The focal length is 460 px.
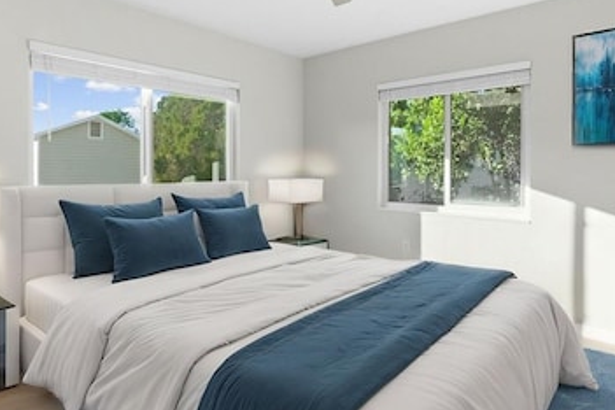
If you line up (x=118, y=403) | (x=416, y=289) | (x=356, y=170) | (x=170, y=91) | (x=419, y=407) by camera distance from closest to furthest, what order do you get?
1. (x=419, y=407)
2. (x=118, y=403)
3. (x=416, y=289)
4. (x=170, y=91)
5. (x=356, y=170)

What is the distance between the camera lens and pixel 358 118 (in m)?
4.83

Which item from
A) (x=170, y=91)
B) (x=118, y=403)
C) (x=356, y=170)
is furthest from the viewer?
(x=356, y=170)

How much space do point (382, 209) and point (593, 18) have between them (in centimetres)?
233

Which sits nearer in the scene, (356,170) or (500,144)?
(500,144)

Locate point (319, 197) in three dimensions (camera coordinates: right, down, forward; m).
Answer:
(0.10, -0.10, 4.86)

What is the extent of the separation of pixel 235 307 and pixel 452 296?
1.03m

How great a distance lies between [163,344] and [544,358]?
68.6 inches

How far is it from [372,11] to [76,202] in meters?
2.74

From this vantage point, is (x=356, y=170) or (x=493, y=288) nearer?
(x=493, y=288)

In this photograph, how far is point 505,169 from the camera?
4.09 m

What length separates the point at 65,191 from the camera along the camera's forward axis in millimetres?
2949

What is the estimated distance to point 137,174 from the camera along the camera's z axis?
3.75 m

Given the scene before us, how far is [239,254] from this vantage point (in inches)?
132

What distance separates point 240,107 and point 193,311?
283 cm

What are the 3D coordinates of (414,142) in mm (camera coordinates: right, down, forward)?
(1023, -629, 4586)

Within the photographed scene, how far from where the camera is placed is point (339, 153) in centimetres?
502

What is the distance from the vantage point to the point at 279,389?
142cm

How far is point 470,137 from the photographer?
4.25 metres

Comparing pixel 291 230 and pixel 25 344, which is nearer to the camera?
pixel 25 344

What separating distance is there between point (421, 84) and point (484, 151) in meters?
0.84

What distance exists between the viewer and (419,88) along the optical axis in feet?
14.4

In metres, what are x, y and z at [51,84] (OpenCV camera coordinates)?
(-1.87, -0.88, 3.13)
